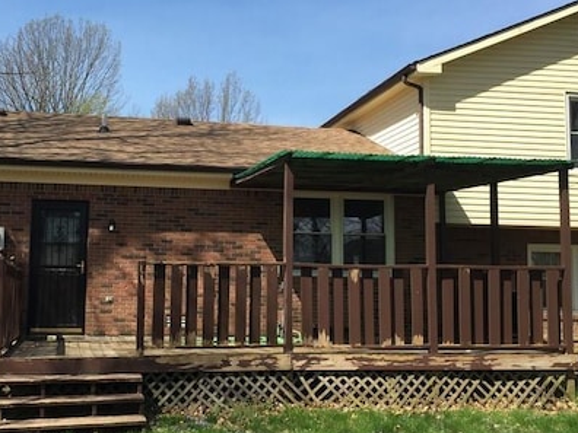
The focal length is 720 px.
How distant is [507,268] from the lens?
368 inches

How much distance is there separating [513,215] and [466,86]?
2308 mm

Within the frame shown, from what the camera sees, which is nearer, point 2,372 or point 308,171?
point 2,372

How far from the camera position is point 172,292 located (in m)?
8.33

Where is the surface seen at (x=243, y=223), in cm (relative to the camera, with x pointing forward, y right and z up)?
(1129, -73, -11)

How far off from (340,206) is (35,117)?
6257 mm

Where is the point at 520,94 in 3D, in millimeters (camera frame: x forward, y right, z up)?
(12904, 3983, 2127)

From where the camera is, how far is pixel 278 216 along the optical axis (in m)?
11.5

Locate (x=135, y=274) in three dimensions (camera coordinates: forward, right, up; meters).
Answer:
(10.70, -2.32, -0.88)

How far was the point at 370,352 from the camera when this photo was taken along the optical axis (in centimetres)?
884

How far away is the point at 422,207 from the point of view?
1240 centimetres

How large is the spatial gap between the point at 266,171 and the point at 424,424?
12.0 ft

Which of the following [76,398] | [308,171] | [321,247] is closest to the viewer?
[76,398]

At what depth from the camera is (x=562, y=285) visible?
9590 millimetres

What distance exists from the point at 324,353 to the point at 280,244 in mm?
3039

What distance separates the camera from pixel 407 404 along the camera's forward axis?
8.88 meters

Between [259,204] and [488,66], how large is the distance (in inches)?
188

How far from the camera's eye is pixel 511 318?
949 centimetres

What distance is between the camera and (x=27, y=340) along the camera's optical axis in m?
9.89

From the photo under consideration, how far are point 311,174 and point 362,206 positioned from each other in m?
2.01

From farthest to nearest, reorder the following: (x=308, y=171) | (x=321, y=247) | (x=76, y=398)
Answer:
(x=321, y=247)
(x=308, y=171)
(x=76, y=398)

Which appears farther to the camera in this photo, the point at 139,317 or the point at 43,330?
the point at 43,330

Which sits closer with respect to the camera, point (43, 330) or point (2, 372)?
point (2, 372)
